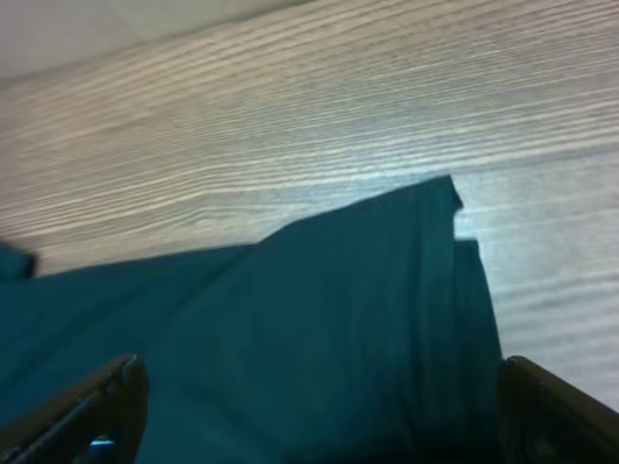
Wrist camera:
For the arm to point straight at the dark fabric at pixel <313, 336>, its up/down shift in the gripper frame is 12.9 centimetres down.
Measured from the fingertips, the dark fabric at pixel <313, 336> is 21.3 centimetres away.
